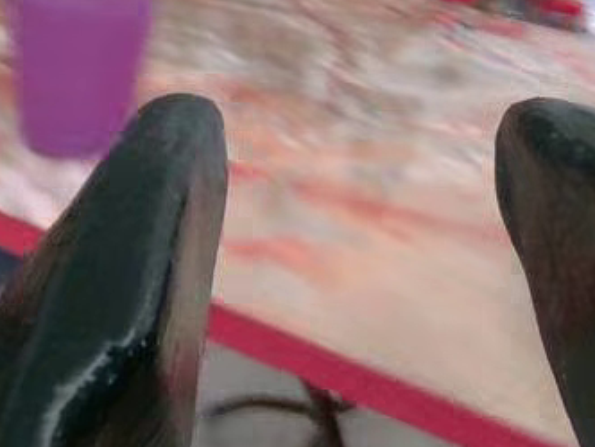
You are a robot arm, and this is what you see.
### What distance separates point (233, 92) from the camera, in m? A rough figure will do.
~0.50 m

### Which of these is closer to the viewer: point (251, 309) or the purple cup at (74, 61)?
point (251, 309)

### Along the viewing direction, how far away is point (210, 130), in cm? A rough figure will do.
~8 cm

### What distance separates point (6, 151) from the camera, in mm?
~349 mm

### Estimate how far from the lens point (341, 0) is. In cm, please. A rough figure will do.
~89 cm

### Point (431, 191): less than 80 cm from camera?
yes

